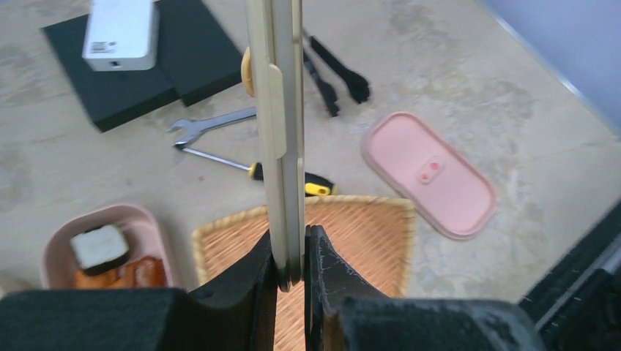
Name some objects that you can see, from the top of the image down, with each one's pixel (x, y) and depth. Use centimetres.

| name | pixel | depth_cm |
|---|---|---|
| white plastic box | [121, 34] | 37.5 |
| black plastic utensil | [329, 96] | 39.9 |
| silver wrench | [194, 129] | 38.9 |
| yellow black screwdriver | [315, 185] | 35.6 |
| pink plastic container | [448, 191] | 40.1 |
| woven basket | [374, 235] | 33.9 |
| pink plastic container | [144, 236] | 33.6 |
| black white sponge | [98, 251] | 29.4 |
| orange food piece | [149, 272] | 30.5 |
| orange food piece | [102, 281] | 29.8 |

